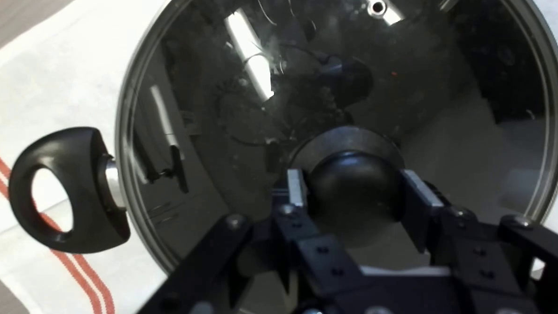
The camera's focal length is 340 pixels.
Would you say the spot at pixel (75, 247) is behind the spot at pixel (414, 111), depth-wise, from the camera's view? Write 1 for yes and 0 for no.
1
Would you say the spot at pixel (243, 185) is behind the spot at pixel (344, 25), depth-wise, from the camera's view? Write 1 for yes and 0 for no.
1
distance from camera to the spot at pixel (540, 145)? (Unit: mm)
197 millimetres
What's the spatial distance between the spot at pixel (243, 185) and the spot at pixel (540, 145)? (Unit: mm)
175 millimetres
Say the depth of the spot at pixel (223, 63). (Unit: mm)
191 millimetres
